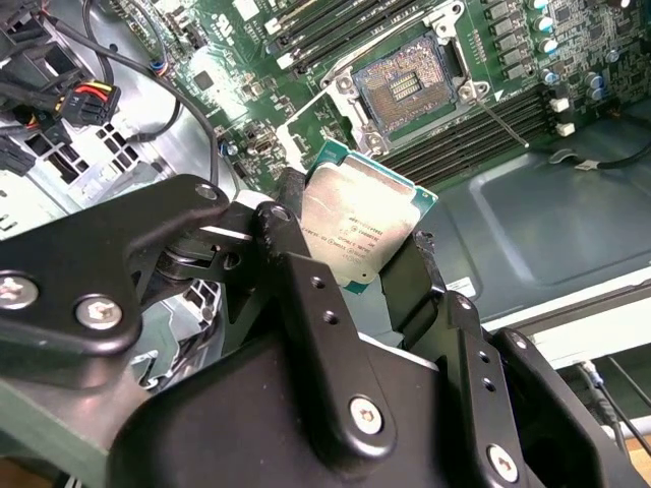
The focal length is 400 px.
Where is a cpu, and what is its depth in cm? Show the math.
Position in the image: (361, 229)
Edge pixels: (303, 193), (400, 246)
Size in the image = √((400 - 303)² + (246 - 193)²) = 111 px
Actual size ≈ 4.2 cm
Depth = focal length × actual size / size in the image = 400 × 4.2 / 111 = 15.1 cm
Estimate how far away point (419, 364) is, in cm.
9.1
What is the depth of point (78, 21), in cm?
25.3
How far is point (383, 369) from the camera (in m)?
0.08
